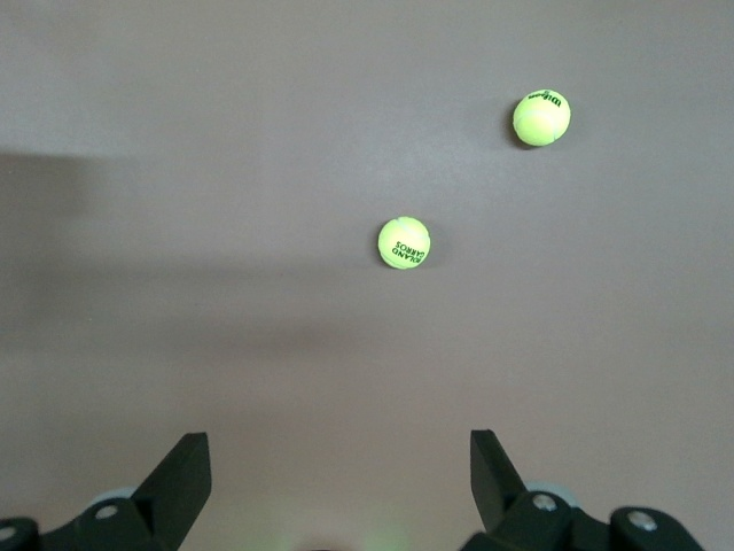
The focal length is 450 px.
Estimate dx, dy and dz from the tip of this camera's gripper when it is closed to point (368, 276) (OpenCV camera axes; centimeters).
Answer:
(0.9, -6.2, 46.7)

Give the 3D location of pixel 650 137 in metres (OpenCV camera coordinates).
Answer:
(0.384, -0.191, 0.601)

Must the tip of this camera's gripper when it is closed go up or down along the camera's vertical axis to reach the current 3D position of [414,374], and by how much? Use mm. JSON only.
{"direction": "down", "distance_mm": 84}

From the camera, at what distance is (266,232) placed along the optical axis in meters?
0.62

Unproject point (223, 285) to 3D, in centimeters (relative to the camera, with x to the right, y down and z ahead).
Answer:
(-20.9, 1.1, 63.0)

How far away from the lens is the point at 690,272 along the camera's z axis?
2.077 ft

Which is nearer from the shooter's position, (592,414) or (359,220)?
(359,220)

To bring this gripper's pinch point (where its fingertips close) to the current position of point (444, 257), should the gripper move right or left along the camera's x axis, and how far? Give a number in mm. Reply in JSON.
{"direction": "right", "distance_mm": 116}

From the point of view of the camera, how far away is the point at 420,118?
594 mm

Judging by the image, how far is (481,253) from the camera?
62.6 centimetres

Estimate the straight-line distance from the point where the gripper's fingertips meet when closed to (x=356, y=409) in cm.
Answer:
52.0

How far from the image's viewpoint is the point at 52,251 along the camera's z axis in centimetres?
61.8

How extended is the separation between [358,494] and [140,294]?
44.5cm

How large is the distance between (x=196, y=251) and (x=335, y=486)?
41.2 cm

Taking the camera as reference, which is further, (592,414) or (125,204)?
(592,414)

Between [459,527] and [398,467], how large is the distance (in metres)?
0.14

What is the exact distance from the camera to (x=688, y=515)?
702mm

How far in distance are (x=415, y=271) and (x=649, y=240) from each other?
0.34m

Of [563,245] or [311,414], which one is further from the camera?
[311,414]

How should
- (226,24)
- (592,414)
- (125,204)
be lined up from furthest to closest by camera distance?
(592,414)
(125,204)
(226,24)

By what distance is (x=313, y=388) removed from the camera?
0.66 m

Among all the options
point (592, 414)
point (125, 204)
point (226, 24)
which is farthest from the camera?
point (592, 414)

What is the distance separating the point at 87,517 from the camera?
0.333 feet

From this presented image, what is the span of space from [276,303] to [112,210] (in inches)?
10.20

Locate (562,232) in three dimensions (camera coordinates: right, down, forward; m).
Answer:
(0.271, -0.063, 0.622)

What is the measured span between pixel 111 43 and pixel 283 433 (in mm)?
587

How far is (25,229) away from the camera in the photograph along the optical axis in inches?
24.08
